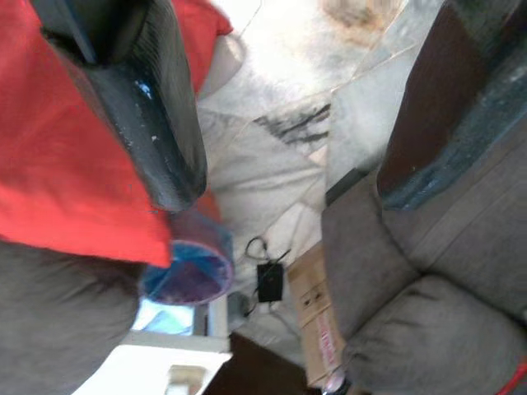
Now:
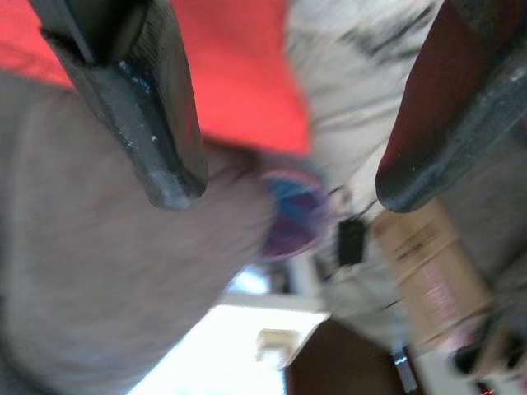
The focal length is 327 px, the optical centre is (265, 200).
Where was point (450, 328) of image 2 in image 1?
[331, 372]
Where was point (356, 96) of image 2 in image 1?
[269, 166]
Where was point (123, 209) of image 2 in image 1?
out of view
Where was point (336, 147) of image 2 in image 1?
[253, 205]
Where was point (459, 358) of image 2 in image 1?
out of view
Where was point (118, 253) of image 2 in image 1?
out of view
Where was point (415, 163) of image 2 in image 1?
on the gripper
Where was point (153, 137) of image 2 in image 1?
on the gripper
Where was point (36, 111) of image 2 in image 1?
out of view
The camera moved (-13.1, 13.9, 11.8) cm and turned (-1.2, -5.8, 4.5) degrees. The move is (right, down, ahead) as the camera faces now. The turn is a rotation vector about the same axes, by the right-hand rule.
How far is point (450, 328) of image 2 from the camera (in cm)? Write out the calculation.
Same point in image 1: (331, 372)
Lens distortion: small
Corrected for the turn = (331, 372) rotated by (1.2, 5.8, -4.5) degrees = (379, 361)
Shift in x = 379 - 450 = -71 px
Pixels from centre = 379 - 265 = 114 px
Depth = (focal length * move right - pixels from centre * move ahead) / shift = (327 * (-13.1) - 114 * 11.8) / (-71) = (-4283.7 - 1345.2) / (-71) = -5628.9 / (-71) = 79.3 cm
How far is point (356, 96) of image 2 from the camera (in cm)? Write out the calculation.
Same point in image 1: (269, 166)
Lens distortion: small
Corrected for the turn = (269, 166) rotated by (1.2, 5.8, -4.5) degrees = (299, 157)
Shift in y = 157 - 96 = 61 px
Pixels from centre = 157 - 200 = -43 px
Depth = (focal length * move down - pixels from centre * move ahead) / shift = (327 * 13.9 - (-43) * 11.8) / 61 = (4545.3 - (-507.4)) / 61 = 5052.7 / 61 = 82.8 cm
